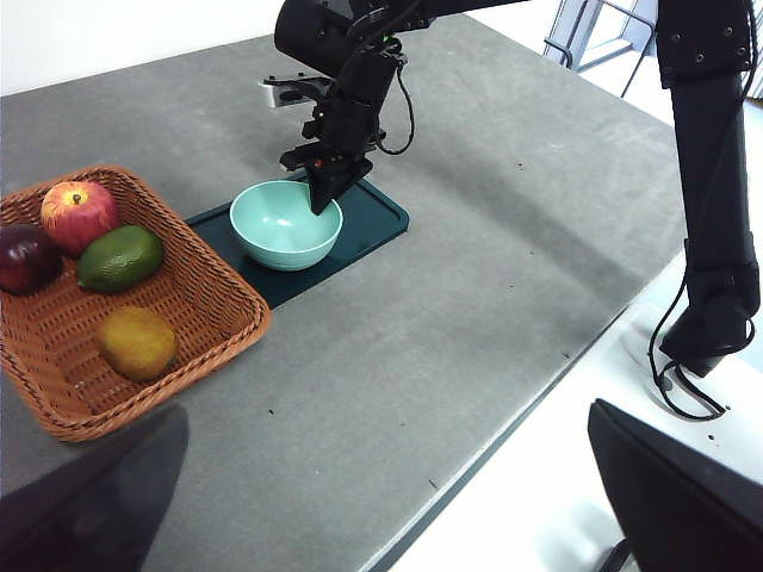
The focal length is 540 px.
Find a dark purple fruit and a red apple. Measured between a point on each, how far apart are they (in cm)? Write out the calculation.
Dark purple fruit: at (24, 255), depth ≈ 49.9 cm
Red apple: at (78, 215), depth ≈ 52.4 cm
Offset in the image plane ≈ 5.4 cm
Depth offset = 52.4 - 49.9 = 2.5 cm
Total distance = √(offset in the image plane² + depth offset²) = √(5.4² + 2.5²) = 6.0 cm
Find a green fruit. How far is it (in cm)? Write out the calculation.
Location: (121, 255)
Edge pixels: (103, 236), (133, 286)
Span in the image = √((133 - 103)² + (286 - 236)²) = 58 px
Physical span ≈ 5.5 cm
Depth = focal length · physical span / span in the image = 540 · 5.5 / 58 = 51.2 cm
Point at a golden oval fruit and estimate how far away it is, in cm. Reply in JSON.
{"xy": [137, 340], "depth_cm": 46.2}
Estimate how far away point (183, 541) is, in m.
0.414
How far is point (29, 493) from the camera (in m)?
0.084
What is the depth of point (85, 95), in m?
0.789
